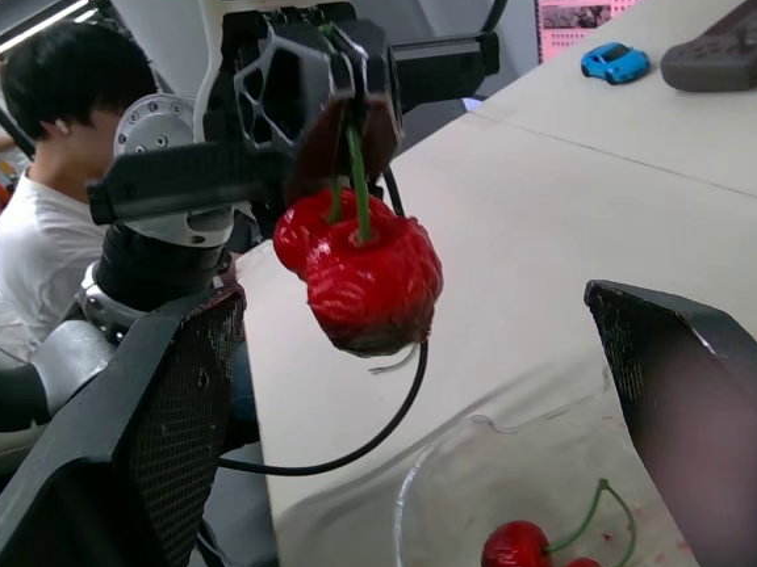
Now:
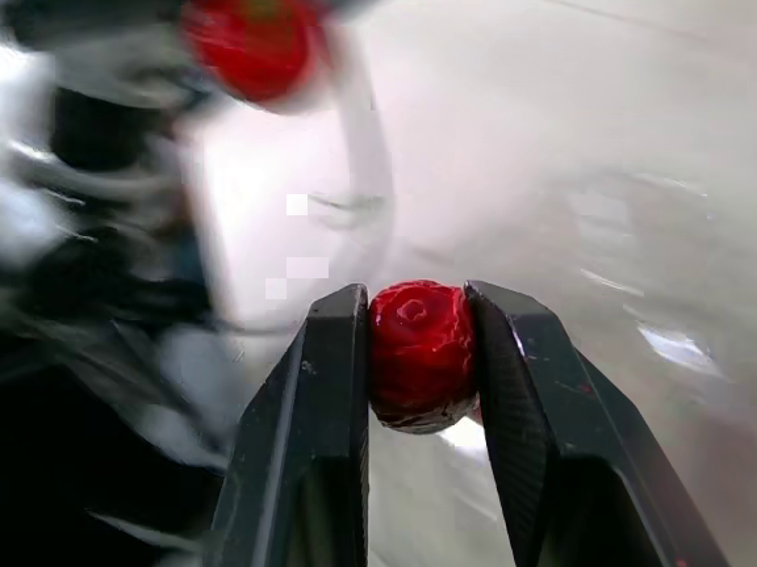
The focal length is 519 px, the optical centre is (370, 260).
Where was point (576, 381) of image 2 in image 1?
on the gripper
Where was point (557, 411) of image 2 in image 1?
on the gripper
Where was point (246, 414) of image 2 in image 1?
on the gripper
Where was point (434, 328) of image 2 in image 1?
moved
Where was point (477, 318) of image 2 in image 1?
on the gripper
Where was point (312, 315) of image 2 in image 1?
on the gripper
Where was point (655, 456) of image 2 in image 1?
on the gripper
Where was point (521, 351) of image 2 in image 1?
on the gripper
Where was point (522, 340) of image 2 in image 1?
on the gripper
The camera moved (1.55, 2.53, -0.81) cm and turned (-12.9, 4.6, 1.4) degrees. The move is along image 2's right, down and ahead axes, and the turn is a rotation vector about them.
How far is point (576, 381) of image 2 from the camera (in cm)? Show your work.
In image 1: it moves with the camera, so can't triangulate
Depth by eye ≈ 6.4 cm
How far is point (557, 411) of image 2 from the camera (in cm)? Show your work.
In image 1: it moves with the camera, so can't triangulate
Depth by eye ≈ 6.0 cm
